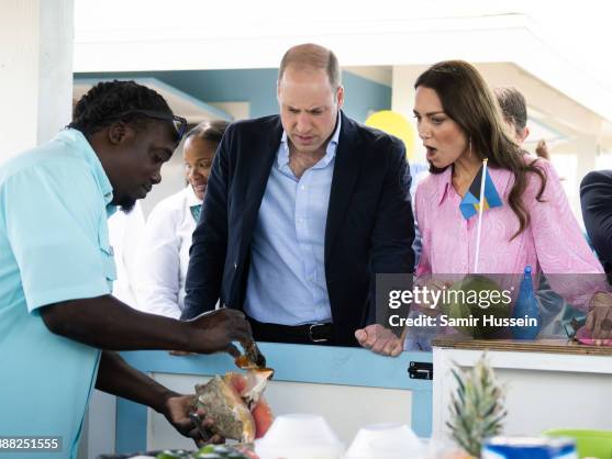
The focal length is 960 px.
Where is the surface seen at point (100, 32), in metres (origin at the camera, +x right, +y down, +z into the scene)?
(-1.28, -1.23, 5.95)

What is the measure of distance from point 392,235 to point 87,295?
3.37 feet

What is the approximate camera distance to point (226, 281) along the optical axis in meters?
2.87

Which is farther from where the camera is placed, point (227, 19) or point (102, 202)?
point (227, 19)

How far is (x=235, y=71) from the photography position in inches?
386

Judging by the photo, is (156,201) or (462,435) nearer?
(462,435)

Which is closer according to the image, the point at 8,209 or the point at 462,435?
the point at 462,435

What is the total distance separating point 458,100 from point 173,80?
742 cm

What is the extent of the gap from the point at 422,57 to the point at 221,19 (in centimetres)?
122

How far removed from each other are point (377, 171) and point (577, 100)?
6.64 meters

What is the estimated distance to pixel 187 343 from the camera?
2.22 metres

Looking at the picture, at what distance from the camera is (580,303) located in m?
2.50

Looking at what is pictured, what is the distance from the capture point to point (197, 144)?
148 inches

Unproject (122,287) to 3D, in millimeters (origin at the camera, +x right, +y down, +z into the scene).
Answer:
(-854, 268, 4454)

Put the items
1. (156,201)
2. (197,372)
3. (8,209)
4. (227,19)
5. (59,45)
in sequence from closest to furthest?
(8,209)
(197,372)
(59,45)
(227,19)
(156,201)

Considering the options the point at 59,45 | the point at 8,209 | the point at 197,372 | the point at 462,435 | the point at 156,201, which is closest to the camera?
the point at 462,435

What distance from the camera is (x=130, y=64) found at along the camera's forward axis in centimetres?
604

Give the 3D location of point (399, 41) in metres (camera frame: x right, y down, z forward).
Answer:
(0.55, -1.11, 5.63)

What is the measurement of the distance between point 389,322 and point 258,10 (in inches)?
132

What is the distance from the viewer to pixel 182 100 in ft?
27.5

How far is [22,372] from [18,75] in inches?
51.7

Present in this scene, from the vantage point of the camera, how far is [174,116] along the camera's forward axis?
7.94ft

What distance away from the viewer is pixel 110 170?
2313 millimetres
